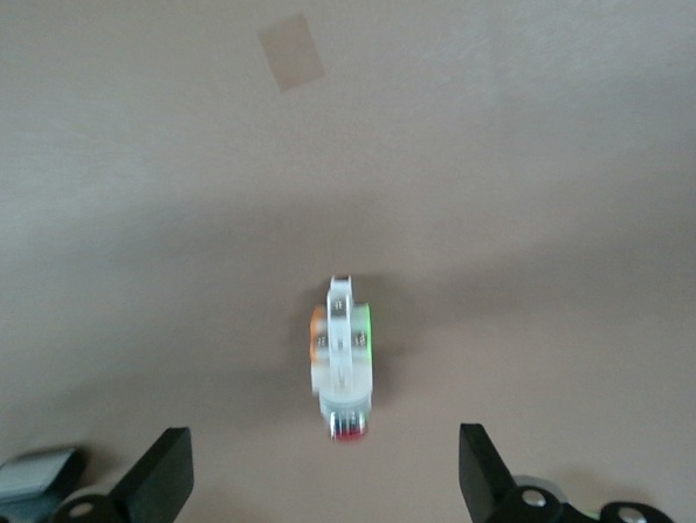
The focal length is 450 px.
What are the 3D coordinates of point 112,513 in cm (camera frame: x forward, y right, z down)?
(10.3, -5.3, 5.7)

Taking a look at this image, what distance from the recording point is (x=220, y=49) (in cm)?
21.5

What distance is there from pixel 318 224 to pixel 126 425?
16.9cm

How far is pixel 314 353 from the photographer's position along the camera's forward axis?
22.2 centimetres

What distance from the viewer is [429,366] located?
0.256m

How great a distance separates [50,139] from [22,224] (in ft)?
0.159

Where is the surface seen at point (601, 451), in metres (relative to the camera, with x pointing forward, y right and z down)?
(0.269, 0.154, 0.115)

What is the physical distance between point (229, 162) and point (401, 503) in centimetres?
22.9

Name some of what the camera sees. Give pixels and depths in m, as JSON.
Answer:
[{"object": "red button", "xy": [349, 434], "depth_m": 0.234}]

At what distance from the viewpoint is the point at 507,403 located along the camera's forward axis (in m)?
0.262

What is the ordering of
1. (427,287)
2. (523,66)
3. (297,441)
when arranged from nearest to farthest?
(523,66) → (427,287) → (297,441)

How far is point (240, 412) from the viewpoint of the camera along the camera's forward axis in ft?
0.876

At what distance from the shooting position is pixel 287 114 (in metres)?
0.222

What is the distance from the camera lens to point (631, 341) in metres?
0.250

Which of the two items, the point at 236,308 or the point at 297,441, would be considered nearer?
the point at 236,308

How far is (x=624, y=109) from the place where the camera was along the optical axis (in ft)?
0.714

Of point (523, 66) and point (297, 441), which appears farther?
point (297, 441)

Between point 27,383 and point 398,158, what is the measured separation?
248 mm
